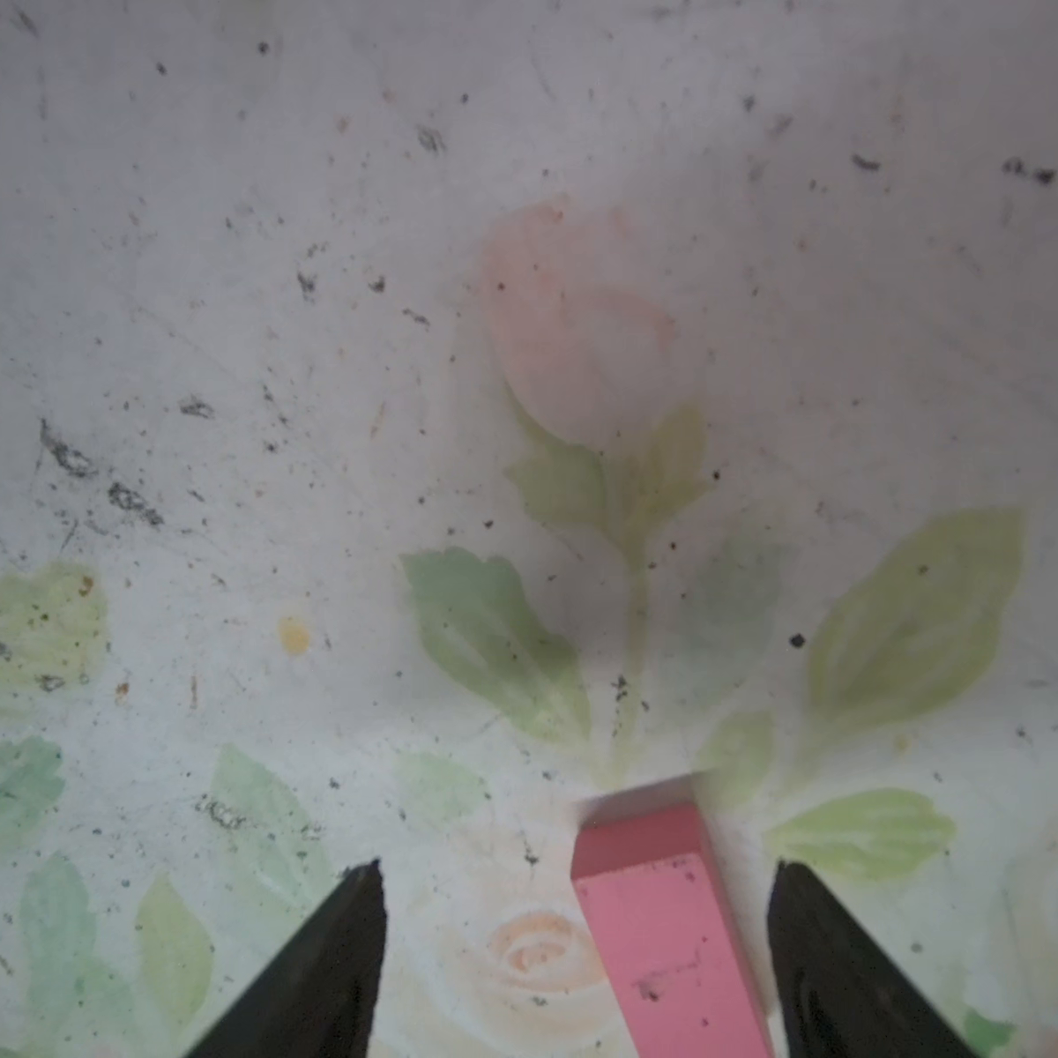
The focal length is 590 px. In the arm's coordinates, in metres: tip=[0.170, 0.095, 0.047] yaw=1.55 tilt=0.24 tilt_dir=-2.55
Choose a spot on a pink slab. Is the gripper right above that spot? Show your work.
Pink slab: at (644, 872)
Going straight down, the gripper lands at: (597, 749)
Offset right in the image: about 0.011 m
Offset up in the image: about -0.018 m
Image right, in the arm's axes = (cos(yaw), sin(yaw)) = (cos(1.55), sin(1.55)) = (0.021, 1.000)
Image up, in the arm's axes = (-sin(yaw), cos(yaw)) = (-1.000, 0.021)
Move = offset right * image right + offset up * image up = 0.011 * (0.021, 1.000) + (-0.018) * (-1.000, 0.021) = (0.018, 0.011) m
Goal = tip + move = (0.170, 0.095) + (0.018, 0.011) = (0.188, 0.106) m
Length of the move = sqrt(0.018^2 + 0.011^2) = 0.021 m
Lined up (within 0.02 m)? 0.021 >= 0.02, so no
